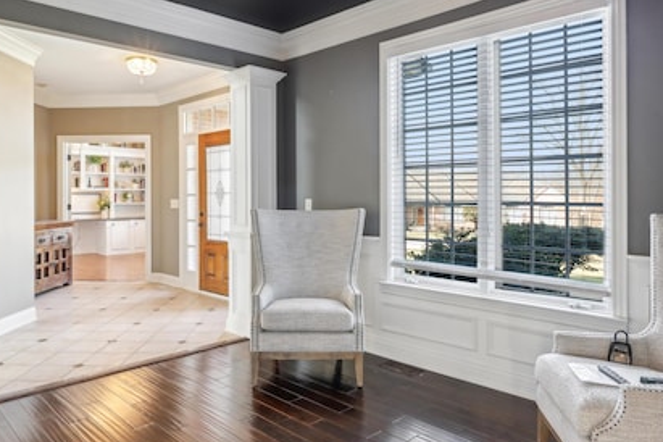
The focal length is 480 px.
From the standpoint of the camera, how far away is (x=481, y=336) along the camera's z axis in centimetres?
335

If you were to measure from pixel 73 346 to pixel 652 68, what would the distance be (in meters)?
4.62

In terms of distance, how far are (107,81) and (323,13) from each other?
3.73m

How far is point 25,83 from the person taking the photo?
15.2ft

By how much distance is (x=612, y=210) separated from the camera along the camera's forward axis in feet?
9.48

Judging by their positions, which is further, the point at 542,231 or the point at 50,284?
the point at 50,284

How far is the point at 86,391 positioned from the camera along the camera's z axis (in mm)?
3035

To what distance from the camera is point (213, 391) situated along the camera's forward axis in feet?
10.2

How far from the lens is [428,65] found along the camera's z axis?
3693 millimetres

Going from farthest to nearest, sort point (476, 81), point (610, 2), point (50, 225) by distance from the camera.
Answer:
point (50, 225)
point (476, 81)
point (610, 2)

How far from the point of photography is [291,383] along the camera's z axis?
331 centimetres

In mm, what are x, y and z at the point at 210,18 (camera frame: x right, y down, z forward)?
(-1019, -1692, 3892)

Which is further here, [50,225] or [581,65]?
[50,225]

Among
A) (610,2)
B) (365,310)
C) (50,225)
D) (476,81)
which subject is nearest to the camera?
(610,2)

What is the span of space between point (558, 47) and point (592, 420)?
2.23 meters

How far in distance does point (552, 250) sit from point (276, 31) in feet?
9.83

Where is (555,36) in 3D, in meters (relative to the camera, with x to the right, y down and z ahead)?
(1.38, -1.15, 3.10)

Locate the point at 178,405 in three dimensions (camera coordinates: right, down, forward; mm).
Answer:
(-949, 1133, 2876)

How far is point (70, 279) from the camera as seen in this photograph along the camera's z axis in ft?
22.7

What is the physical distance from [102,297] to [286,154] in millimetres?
3366

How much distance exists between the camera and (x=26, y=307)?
4.73 metres

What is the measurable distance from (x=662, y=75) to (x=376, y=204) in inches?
77.7
